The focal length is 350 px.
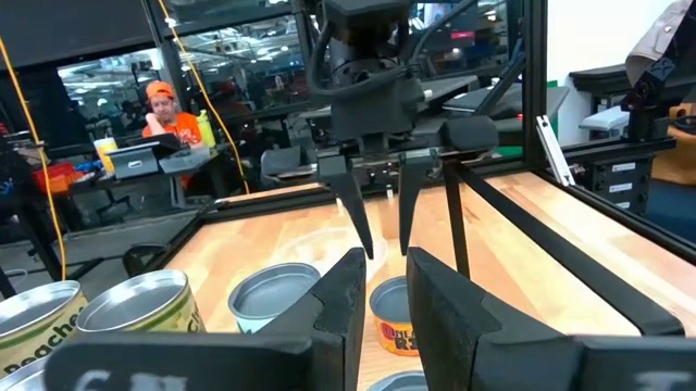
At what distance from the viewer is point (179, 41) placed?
3225 mm

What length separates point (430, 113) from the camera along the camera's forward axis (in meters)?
1.105

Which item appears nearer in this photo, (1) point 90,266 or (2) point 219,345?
(2) point 219,345

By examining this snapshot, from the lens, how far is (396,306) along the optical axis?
0.292 meters

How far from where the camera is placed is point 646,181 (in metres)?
0.723

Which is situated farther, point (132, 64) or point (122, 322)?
point (132, 64)

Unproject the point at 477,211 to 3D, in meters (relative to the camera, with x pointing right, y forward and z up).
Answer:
(0.218, 0.605, -0.022)

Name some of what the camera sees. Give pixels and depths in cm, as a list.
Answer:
- person [164, 113]: 265.5 cm

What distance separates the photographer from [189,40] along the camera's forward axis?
3.248 meters

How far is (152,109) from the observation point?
2.641 metres

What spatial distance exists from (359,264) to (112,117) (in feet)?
13.428

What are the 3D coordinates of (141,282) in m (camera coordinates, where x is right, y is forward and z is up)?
(-0.157, 0.263, -0.063)

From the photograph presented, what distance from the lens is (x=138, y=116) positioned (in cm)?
338.1

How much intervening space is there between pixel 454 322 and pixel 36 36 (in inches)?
167.14

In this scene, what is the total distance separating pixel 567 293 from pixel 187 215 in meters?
3.683

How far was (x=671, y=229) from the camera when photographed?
1.016 m

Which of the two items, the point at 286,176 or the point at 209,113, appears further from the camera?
the point at 209,113

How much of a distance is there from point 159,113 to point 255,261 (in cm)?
254.6
